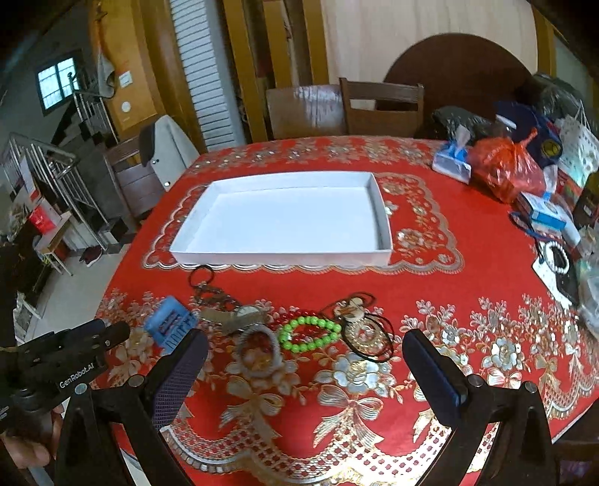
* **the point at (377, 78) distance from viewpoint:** 34 inches
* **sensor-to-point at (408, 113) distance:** 32 inches
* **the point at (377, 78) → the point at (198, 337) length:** 53 inches
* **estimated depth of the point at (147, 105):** 30 inches
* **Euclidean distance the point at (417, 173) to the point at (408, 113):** 25 inches
